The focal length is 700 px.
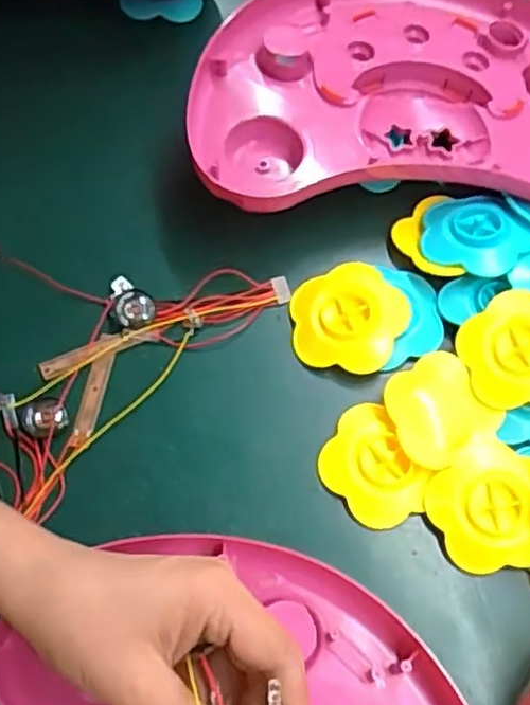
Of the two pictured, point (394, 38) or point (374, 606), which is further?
point (394, 38)

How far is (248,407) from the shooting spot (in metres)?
0.46

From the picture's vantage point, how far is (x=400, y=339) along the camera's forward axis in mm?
471

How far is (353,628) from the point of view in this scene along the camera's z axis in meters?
0.38

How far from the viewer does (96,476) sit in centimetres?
43.0

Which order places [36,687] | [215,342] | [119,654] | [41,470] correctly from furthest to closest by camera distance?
[215,342], [41,470], [36,687], [119,654]

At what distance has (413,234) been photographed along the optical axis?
515mm

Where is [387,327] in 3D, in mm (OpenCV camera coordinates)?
(82, -15, 467)

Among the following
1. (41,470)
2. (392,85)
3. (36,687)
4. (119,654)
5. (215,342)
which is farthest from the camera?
(392,85)

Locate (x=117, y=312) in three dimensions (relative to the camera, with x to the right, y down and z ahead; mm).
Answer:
(-98, -25, 475)

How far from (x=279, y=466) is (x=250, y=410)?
0.04 metres

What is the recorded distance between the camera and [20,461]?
0.43 metres

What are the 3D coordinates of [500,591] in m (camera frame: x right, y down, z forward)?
(0.145, 0.147, 0.410)

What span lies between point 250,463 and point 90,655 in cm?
19.3

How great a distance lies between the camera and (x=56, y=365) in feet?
1.50

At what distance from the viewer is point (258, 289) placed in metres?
0.49

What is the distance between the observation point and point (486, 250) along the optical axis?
0.48 m

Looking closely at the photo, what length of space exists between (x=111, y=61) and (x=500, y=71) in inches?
12.89

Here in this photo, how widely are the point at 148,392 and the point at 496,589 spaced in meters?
0.25

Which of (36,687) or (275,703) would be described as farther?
(36,687)

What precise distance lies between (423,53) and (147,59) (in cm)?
23.7

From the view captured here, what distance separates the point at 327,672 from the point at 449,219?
0.32 metres
